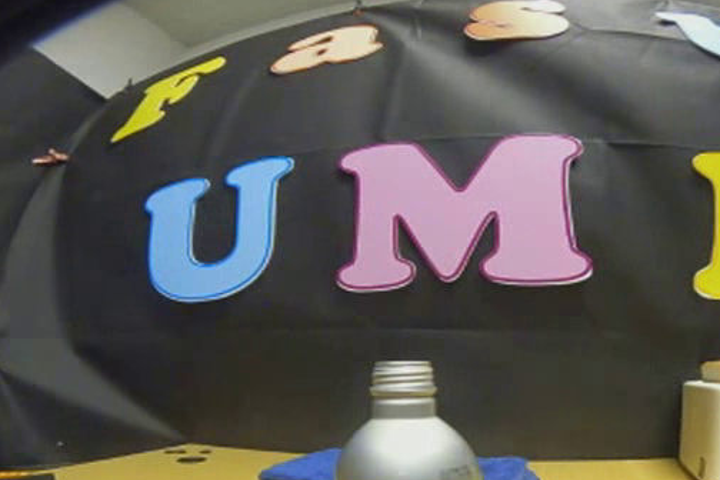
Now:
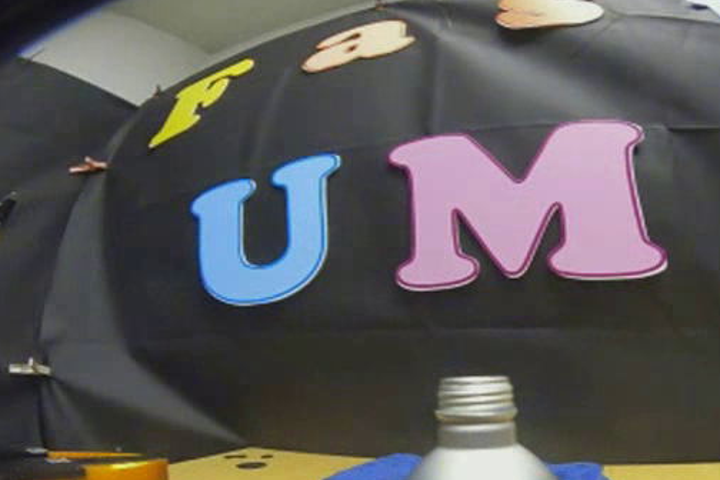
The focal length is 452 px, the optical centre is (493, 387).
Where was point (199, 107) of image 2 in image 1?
[165, 104]
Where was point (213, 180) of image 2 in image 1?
[170, 177]
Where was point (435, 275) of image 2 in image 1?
[373, 277]
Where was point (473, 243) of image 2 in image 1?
[412, 248]
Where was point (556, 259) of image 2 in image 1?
[488, 265]
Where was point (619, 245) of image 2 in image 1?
[549, 252]
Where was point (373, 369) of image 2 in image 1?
[310, 366]
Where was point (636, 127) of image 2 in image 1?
[576, 142]
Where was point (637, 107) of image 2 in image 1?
[581, 122]
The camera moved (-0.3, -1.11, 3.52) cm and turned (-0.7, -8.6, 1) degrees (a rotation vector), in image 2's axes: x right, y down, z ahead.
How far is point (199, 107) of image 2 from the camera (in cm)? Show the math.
In image 1: (165, 104)
Lens distortion: too large to triangulate
Depth ≈ 53.6 cm
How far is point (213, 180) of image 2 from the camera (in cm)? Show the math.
In image 1: (170, 177)
Lens distortion: too large to triangulate
Depth ≈ 57.5 cm
